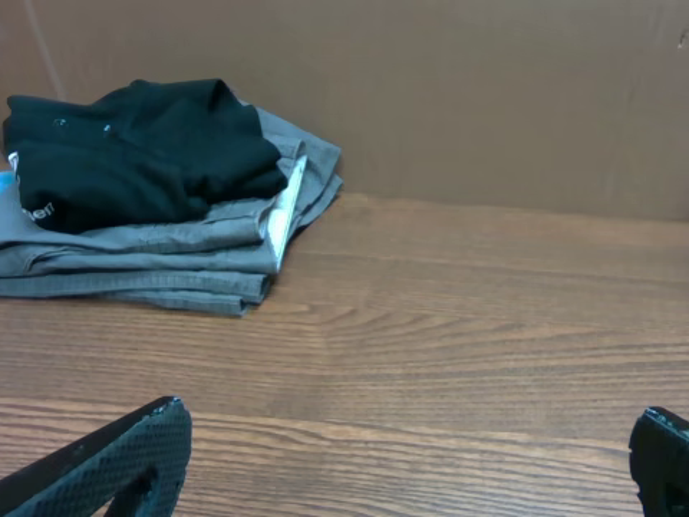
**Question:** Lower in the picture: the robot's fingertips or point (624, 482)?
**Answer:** point (624, 482)

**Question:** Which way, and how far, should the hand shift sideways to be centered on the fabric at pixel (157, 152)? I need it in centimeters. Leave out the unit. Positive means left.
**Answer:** +22.6

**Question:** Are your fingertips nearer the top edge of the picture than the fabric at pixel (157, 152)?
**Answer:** no

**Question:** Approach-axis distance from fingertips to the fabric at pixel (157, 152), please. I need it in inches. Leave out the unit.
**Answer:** 13.2

